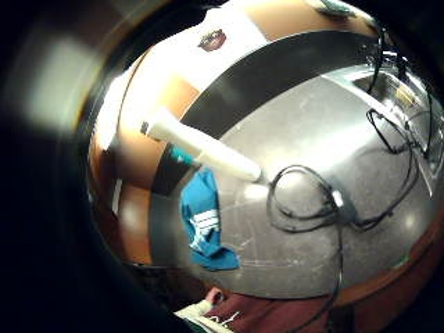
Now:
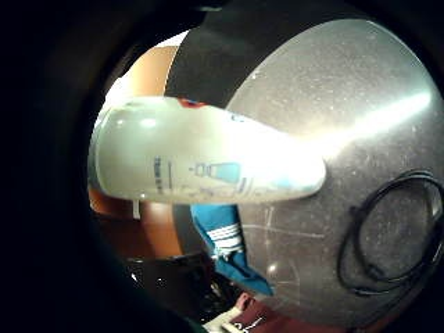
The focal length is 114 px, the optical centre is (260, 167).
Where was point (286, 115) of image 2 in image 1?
[250, 149]
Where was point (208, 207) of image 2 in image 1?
[198, 198]
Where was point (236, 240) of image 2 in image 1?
[215, 220]
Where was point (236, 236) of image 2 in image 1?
[215, 218]
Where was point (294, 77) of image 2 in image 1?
[257, 130]
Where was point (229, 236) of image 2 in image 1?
[210, 217]
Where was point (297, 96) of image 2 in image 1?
[256, 141]
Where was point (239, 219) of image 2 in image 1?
[218, 207]
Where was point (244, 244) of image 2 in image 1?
[220, 224]
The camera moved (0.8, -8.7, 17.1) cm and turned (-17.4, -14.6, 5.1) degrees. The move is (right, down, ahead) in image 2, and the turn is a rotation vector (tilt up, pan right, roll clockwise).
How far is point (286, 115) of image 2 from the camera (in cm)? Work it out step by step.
Same point in image 1: (250, 149)
Lens distortion: too large to triangulate
Depth ~ 15.0 cm
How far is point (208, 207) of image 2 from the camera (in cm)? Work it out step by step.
Same point in image 1: (198, 198)
Lens distortion: too large to triangulate
Depth ~ 24.1 cm
